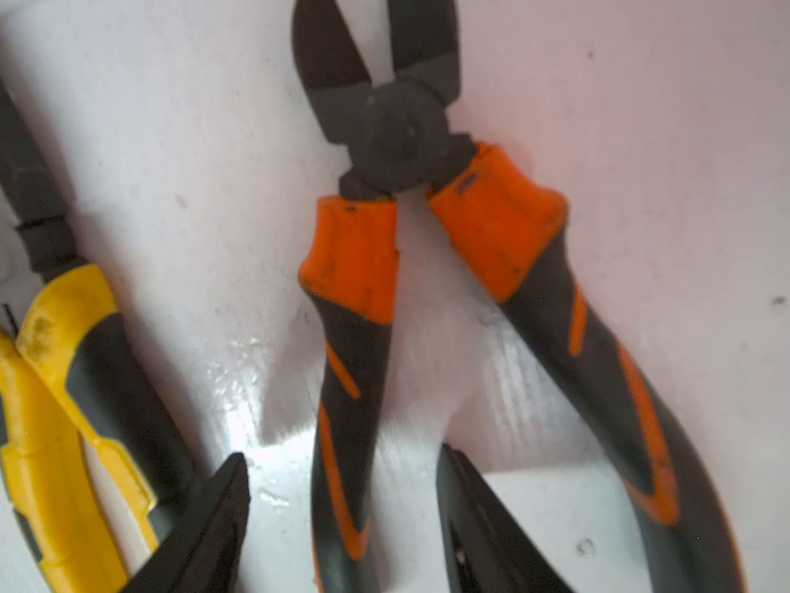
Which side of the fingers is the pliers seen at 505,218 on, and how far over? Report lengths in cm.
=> 2.6 cm to the right
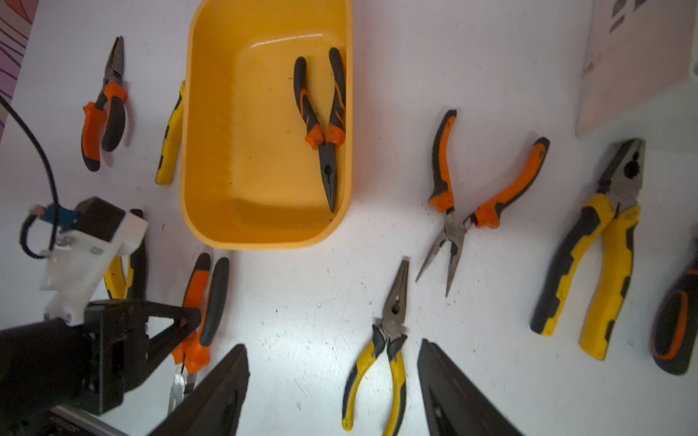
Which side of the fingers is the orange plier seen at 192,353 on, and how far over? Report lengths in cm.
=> 15.6 cm to the left
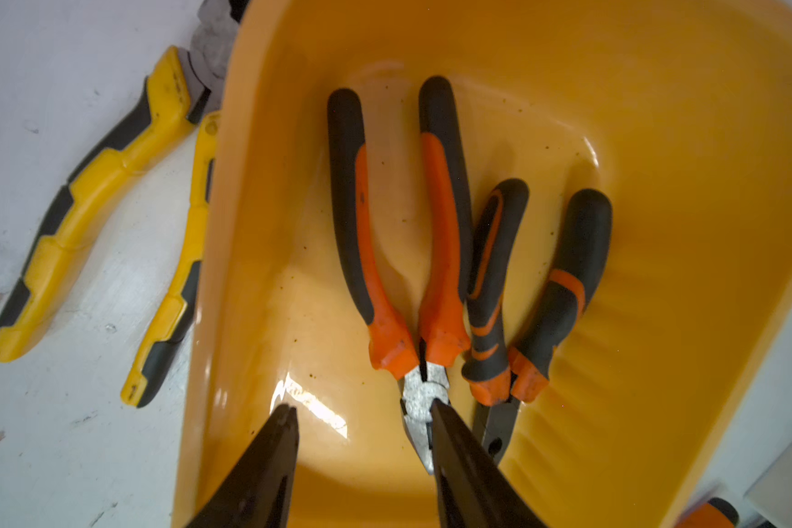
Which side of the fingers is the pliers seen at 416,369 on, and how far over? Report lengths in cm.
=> 2.4 cm to the right
